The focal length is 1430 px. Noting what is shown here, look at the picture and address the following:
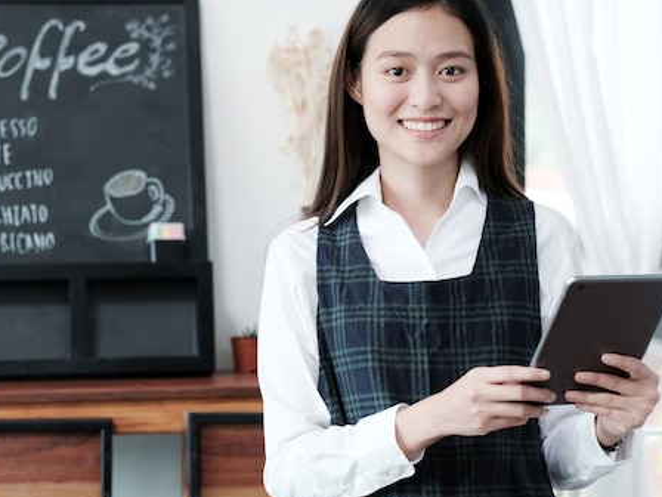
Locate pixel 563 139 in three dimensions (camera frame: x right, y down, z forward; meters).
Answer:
(0.57, -0.27, 3.55)

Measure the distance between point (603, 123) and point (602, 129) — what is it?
0.05ft

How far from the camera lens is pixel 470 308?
1605 millimetres

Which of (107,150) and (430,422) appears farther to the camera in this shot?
(107,150)

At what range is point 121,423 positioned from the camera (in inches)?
125

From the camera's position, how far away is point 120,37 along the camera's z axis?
3635mm

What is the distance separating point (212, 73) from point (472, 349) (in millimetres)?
2209

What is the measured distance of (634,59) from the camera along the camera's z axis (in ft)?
11.6

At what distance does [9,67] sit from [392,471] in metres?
2.37

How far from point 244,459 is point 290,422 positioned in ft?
5.22

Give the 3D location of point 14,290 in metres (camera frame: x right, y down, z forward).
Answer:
(-0.79, 0.11, 3.55)

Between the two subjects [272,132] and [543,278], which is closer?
[543,278]

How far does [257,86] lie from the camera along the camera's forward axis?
3.69 m

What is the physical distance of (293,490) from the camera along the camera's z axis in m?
1.57

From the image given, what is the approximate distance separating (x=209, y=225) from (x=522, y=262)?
2.12m

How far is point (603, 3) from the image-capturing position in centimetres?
354

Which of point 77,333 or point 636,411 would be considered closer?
point 636,411

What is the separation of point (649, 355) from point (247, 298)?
116 centimetres

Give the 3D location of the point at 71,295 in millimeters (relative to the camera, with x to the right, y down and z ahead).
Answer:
(-636, 114, 3486)

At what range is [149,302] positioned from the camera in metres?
3.59

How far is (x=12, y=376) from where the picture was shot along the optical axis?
3446 millimetres
